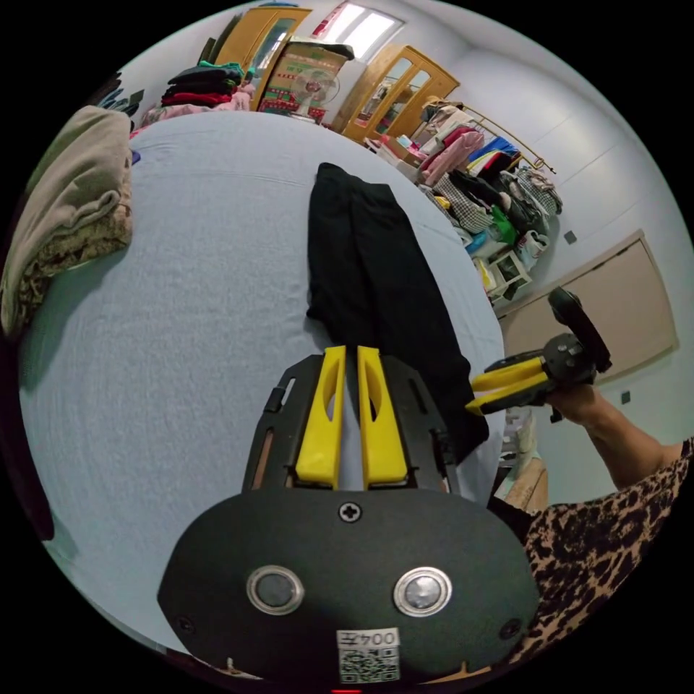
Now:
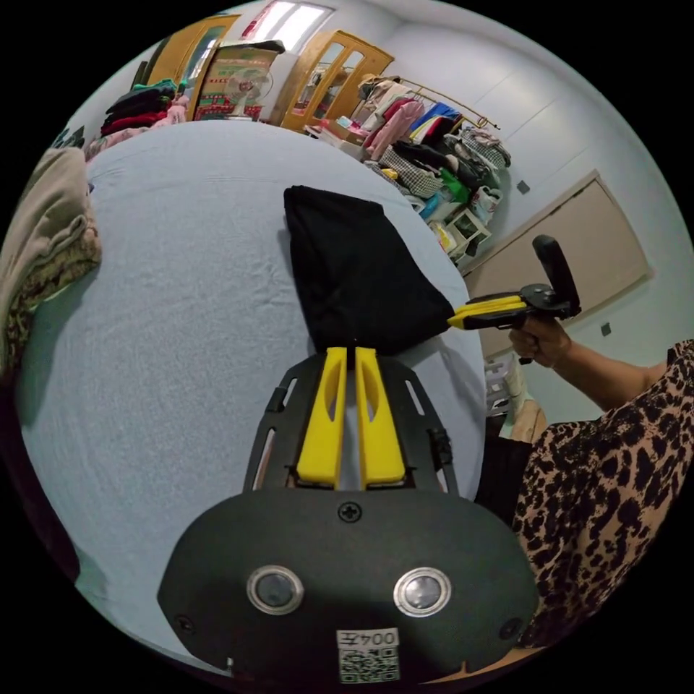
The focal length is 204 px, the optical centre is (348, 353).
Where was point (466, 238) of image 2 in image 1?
[506, 281]
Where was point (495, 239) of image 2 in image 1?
[535, 286]
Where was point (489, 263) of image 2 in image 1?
[525, 309]
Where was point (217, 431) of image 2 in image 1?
[221, 462]
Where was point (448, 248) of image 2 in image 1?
[488, 287]
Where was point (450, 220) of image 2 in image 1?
[493, 260]
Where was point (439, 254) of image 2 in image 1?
[483, 300]
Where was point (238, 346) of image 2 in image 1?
[259, 377]
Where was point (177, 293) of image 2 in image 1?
[203, 302]
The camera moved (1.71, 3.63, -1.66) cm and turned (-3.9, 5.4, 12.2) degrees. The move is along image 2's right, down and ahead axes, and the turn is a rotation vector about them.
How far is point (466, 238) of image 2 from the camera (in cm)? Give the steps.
Match in image 1: (506, 281)
Lens distortion: too large to triangulate
Estimated depth ≈ 148.1 cm
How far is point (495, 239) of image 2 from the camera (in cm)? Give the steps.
Match in image 1: (535, 286)
Lens distortion: too large to triangulate
Estimated depth ≈ 151.1 cm
